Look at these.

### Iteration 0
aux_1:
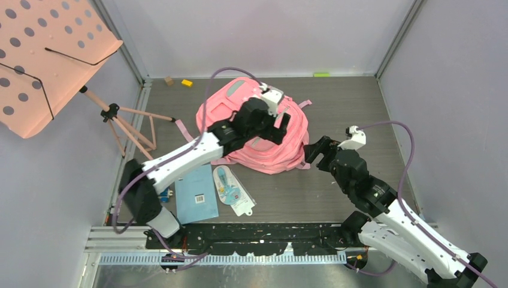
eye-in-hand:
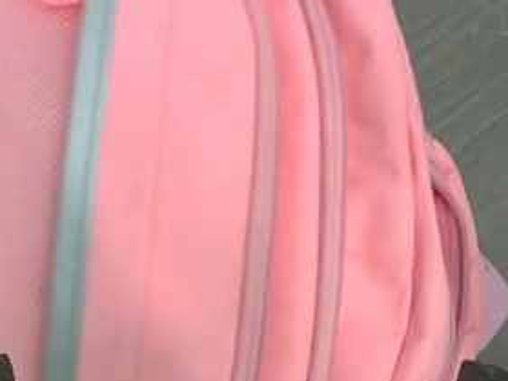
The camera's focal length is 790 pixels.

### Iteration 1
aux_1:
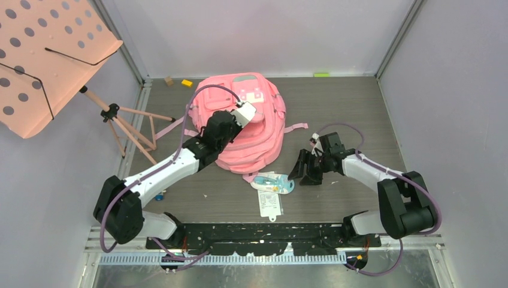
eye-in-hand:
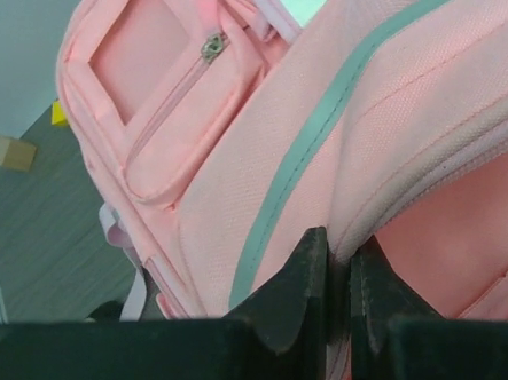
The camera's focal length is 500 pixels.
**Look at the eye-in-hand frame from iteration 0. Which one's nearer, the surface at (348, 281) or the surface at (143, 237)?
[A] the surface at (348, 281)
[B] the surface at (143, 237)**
B

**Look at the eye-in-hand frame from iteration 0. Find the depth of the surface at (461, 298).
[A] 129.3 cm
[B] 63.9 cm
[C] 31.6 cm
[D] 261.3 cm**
C

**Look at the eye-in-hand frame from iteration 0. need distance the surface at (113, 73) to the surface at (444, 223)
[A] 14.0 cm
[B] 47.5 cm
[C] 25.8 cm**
A

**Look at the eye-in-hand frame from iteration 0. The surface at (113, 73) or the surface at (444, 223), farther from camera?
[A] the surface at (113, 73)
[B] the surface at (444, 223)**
B

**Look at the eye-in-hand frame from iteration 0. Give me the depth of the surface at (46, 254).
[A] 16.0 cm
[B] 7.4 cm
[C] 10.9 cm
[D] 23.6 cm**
D

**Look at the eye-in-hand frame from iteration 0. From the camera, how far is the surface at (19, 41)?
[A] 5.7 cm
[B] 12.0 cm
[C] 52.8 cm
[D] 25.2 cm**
D

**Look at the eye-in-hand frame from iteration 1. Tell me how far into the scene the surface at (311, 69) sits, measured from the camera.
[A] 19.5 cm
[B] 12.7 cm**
A

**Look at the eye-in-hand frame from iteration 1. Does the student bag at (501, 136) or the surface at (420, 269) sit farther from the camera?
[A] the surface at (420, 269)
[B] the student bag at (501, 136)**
A

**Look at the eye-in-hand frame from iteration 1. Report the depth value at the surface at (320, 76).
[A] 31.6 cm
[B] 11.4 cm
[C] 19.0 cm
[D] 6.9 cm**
C

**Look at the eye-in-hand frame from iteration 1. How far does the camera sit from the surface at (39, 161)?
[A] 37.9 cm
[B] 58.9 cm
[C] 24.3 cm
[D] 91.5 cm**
B

